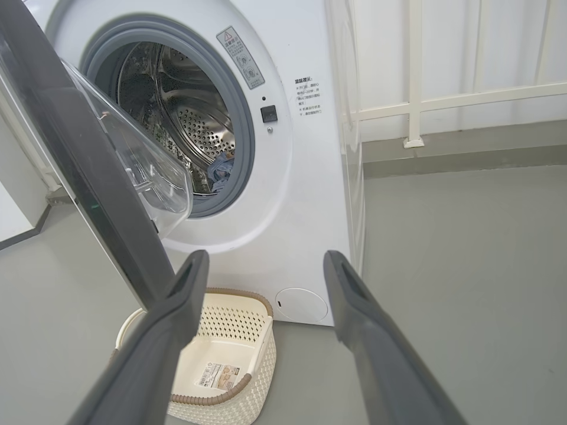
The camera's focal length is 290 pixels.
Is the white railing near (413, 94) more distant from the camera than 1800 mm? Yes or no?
No
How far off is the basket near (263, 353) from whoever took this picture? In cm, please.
About 44.1 cm
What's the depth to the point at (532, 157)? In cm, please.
About 100.1 cm
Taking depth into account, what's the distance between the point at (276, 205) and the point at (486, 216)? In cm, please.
About 65.9 cm
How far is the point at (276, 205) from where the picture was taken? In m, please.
About 0.462 m
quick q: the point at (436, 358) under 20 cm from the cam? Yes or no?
No
